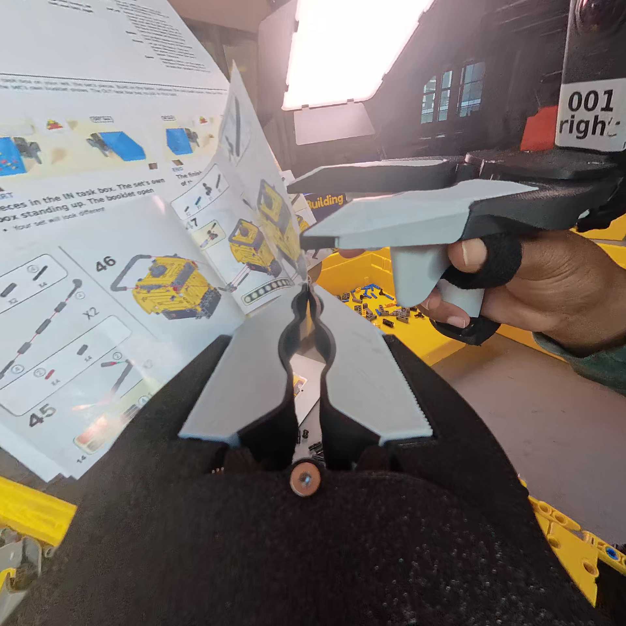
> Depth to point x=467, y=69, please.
3.487 m
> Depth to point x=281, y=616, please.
0.037 m
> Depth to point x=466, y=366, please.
0.389 m
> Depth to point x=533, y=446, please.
0.284 m
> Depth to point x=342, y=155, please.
0.573 m
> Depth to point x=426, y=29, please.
0.420 m
